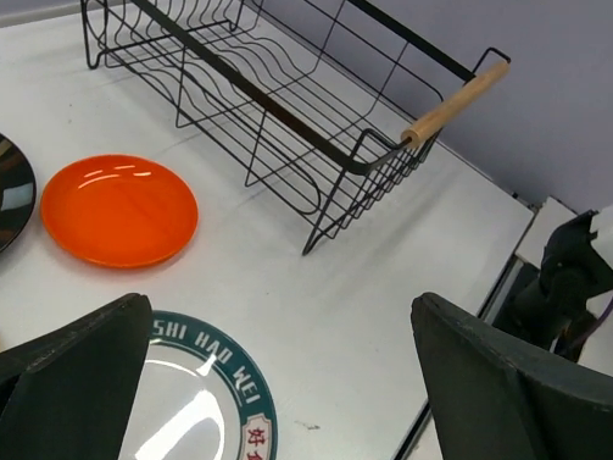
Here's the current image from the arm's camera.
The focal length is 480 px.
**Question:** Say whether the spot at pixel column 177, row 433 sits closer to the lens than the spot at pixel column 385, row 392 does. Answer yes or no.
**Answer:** Yes.

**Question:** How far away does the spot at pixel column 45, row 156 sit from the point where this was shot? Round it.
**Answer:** 51 cm, roughly.

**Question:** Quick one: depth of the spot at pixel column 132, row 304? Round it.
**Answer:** Approximately 13 cm.

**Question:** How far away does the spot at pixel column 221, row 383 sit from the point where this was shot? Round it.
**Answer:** About 40 cm.

